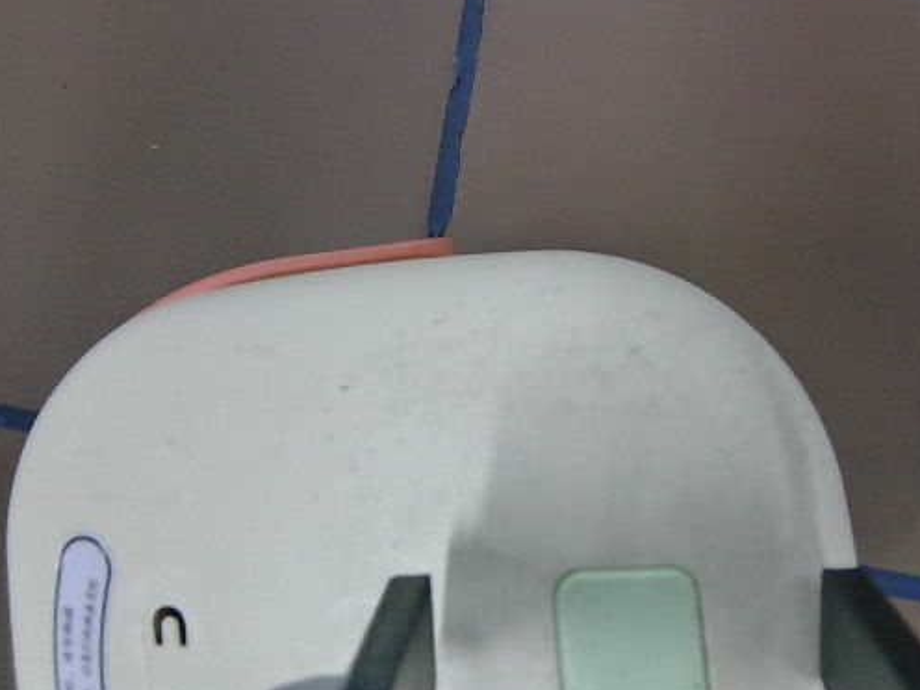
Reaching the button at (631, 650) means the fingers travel 2 mm to the right, 11 mm down and 8 mm forward.
